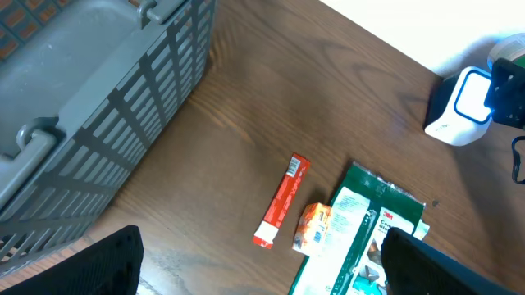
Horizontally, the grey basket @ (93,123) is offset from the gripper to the left.
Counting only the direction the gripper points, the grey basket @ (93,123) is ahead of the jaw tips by 11.6 cm.
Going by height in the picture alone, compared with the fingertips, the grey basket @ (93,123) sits higher.
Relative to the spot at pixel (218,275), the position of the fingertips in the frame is higher.
